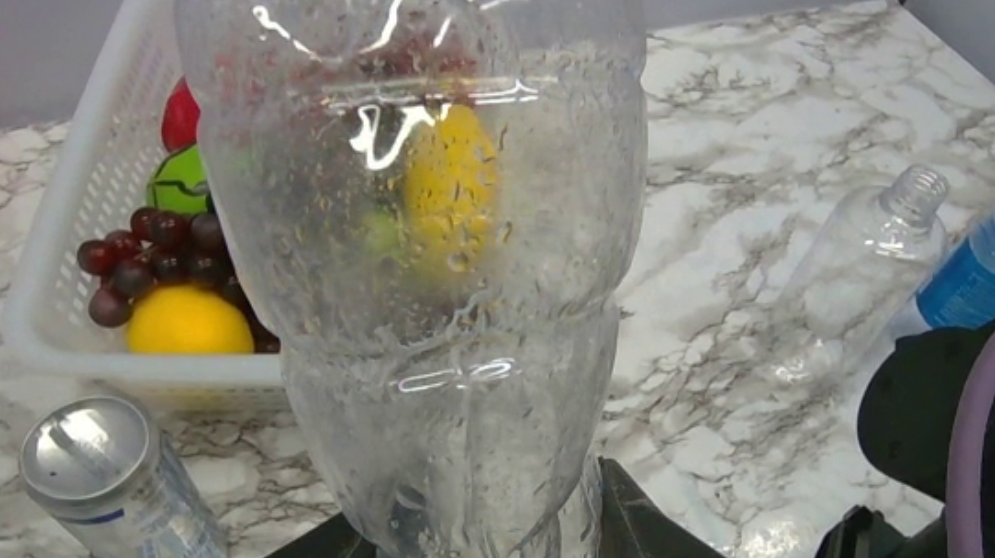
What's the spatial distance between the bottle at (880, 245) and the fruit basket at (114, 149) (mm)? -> 464 mm
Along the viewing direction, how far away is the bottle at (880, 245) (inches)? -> 16.0 in
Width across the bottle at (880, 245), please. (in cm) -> 6.8 cm
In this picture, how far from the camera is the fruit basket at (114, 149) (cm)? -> 44.2 cm
